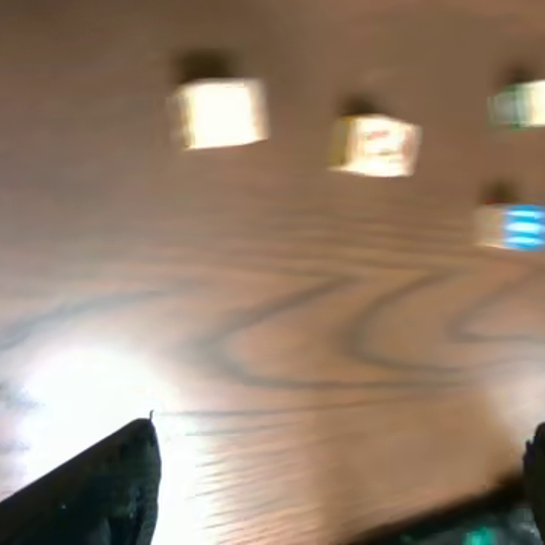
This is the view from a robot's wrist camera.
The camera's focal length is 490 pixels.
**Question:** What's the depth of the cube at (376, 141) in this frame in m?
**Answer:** 0.279 meters

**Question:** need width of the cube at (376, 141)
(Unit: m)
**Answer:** 0.035 meters

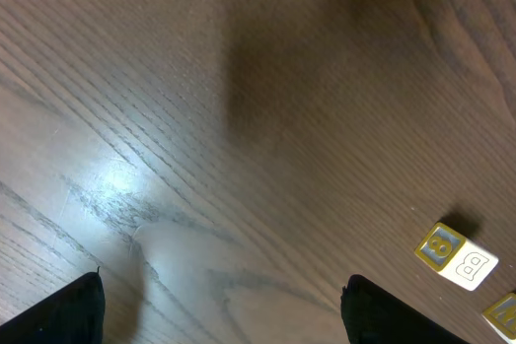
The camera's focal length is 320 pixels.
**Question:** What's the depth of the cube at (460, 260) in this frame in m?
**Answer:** 0.209 meters

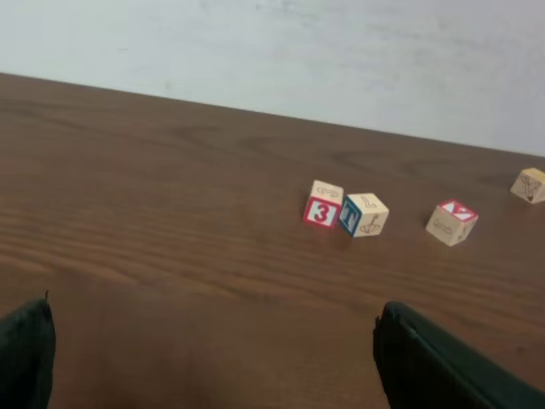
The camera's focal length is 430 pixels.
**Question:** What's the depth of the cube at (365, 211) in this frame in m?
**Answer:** 0.387 meters

